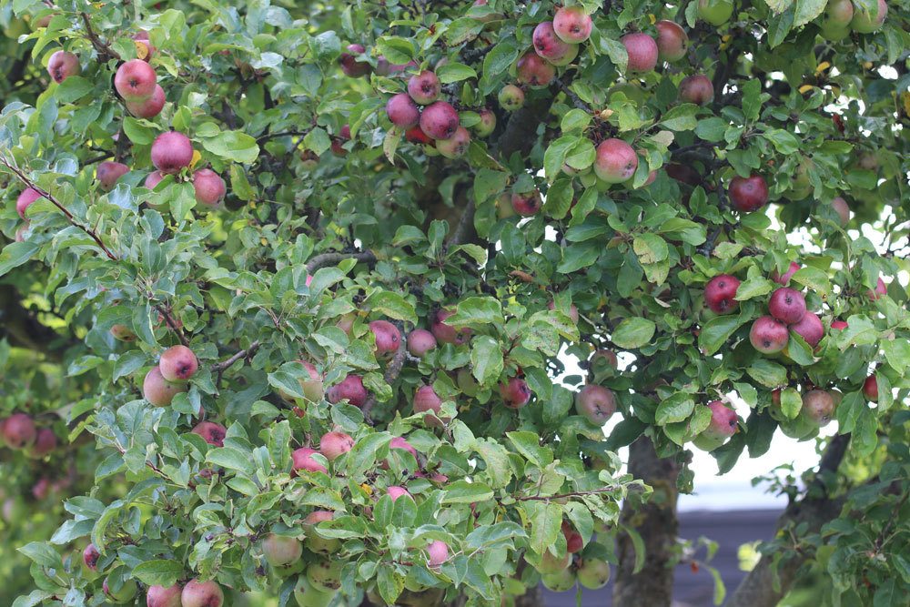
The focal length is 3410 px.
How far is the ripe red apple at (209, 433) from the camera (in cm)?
514.1
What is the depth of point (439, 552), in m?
4.83
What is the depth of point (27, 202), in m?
5.22
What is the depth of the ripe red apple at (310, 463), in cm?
492.4
